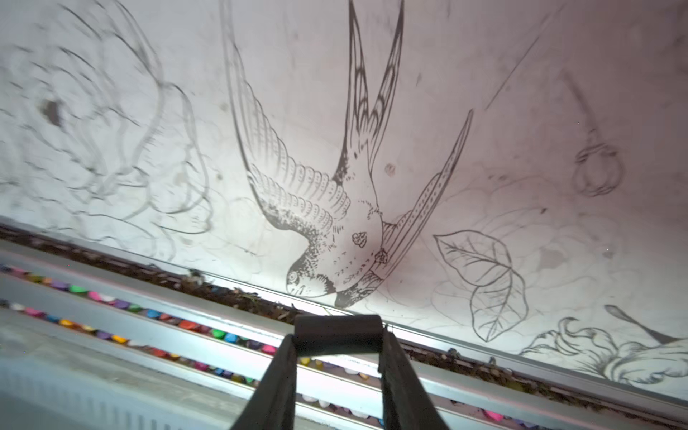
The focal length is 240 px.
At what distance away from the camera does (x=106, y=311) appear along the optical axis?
167 millimetres

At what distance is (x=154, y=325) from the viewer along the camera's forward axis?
0.540ft

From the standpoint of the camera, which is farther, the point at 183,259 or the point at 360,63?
the point at 183,259

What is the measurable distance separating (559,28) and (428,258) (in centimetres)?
10.5

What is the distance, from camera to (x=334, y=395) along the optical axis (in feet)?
0.518

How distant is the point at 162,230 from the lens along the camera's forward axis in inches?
5.77

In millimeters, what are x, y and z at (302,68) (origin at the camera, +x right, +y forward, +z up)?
(-16, 113, 61)

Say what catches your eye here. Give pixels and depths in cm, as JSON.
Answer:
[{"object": "black cap", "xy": [337, 333], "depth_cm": 9.2}]

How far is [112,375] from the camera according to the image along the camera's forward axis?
0.575ft

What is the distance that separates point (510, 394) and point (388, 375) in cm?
12.4

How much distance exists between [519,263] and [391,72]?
0.108m

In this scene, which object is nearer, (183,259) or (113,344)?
(183,259)

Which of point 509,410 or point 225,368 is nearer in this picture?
point 509,410

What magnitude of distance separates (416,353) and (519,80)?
15.5cm

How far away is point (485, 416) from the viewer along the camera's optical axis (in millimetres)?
151

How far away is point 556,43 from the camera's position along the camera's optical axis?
0.098 m

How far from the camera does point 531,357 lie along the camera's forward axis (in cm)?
13.3

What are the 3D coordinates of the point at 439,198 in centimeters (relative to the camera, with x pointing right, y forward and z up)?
(5.0, 12.0, 0.5)
